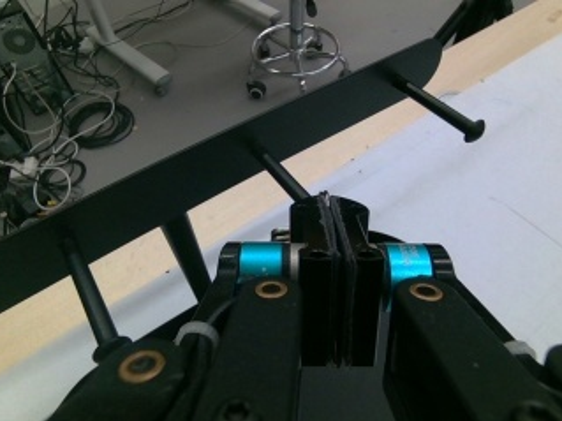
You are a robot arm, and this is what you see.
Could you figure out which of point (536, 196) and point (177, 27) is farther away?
point (177, 27)
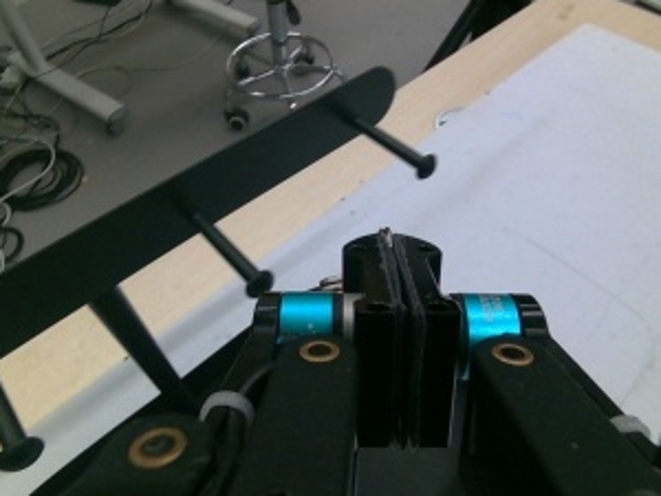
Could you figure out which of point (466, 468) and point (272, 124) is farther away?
point (272, 124)
